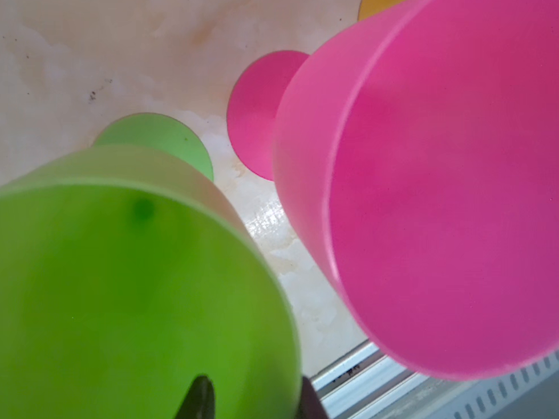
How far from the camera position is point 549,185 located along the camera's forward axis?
0.368ft

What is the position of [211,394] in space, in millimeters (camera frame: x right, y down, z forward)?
(-16, 39, 89)

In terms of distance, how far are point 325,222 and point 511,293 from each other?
68 millimetres

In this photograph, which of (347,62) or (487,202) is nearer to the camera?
(347,62)

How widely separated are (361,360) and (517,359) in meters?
0.220

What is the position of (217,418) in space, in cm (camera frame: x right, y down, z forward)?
(-1.8, 5.3, 10.8)

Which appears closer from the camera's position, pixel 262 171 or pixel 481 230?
pixel 481 230

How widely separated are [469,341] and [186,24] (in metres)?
0.191

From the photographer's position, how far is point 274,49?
0.221 m

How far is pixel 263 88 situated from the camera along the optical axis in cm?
22.4

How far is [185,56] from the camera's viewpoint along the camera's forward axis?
0.686 feet

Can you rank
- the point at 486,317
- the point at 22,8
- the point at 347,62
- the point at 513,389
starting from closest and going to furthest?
the point at 347,62 < the point at 486,317 < the point at 22,8 < the point at 513,389

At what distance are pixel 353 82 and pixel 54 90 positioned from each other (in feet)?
0.623

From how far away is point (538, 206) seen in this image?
115mm

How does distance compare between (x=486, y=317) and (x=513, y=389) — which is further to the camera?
(x=513, y=389)

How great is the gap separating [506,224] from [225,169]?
155mm

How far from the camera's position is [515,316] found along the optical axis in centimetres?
10.6

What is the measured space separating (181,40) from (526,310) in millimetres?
192

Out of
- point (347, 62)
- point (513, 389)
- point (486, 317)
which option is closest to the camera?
point (347, 62)

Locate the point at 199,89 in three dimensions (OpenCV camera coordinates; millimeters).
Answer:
(-47, -66, 216)

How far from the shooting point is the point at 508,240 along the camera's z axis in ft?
0.388

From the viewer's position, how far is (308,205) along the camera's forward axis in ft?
0.270

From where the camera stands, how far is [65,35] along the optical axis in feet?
0.623
